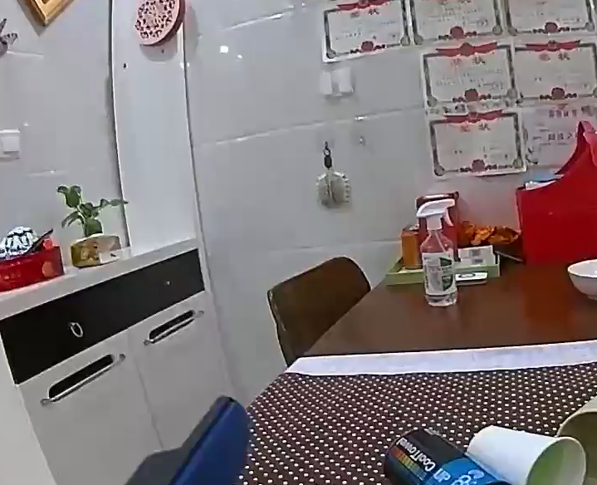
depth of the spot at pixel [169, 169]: 1.84 m
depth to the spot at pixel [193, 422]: 1.64 m
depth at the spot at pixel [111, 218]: 1.87 m
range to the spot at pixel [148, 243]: 1.93 m
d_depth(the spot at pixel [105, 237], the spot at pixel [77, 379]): 0.22 m
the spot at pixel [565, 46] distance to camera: 1.28 m
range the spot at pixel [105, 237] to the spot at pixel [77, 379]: 0.42 m
